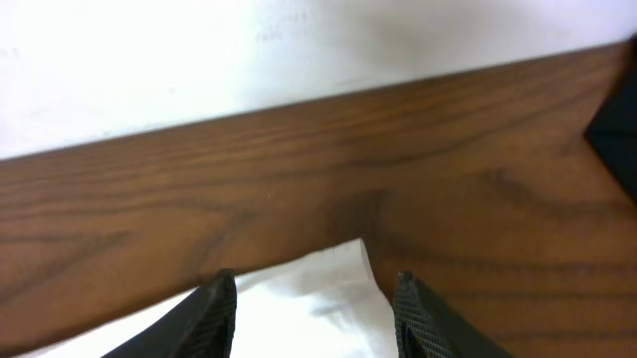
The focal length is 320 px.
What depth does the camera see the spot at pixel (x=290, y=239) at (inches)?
Maybe 6.8 inches.

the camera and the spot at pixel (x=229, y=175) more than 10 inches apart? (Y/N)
N.

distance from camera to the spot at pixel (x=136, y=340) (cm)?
Close to 5.7 centimeters.

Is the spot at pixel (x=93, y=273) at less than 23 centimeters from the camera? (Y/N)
Y.

